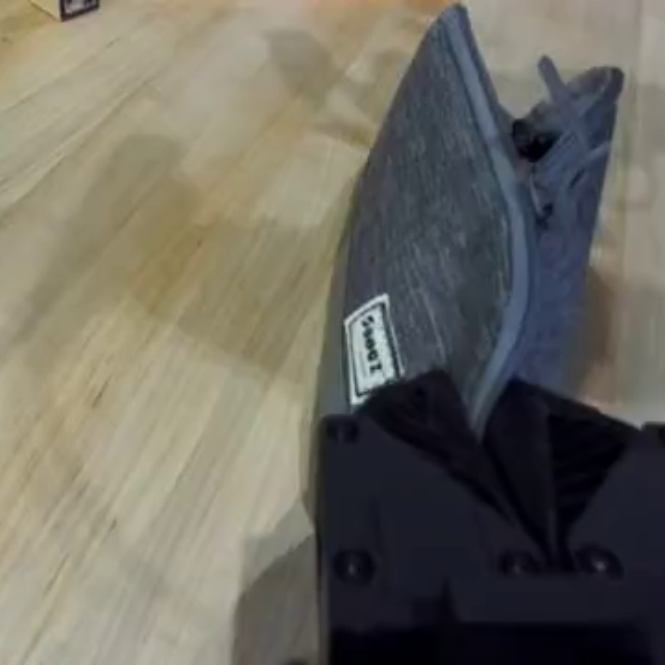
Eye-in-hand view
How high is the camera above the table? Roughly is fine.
The camera is at 22 cm.

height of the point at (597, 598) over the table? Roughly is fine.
Its height is 15 cm.

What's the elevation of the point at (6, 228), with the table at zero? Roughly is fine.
It's 0 cm up.

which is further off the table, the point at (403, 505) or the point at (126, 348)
The point at (403, 505) is higher.

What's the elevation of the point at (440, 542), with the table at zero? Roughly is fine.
It's 14 cm up.

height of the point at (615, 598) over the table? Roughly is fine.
Its height is 15 cm.

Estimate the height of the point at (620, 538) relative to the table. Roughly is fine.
Its height is 14 cm.

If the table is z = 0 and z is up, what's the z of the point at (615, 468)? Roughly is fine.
Its height is 14 cm.

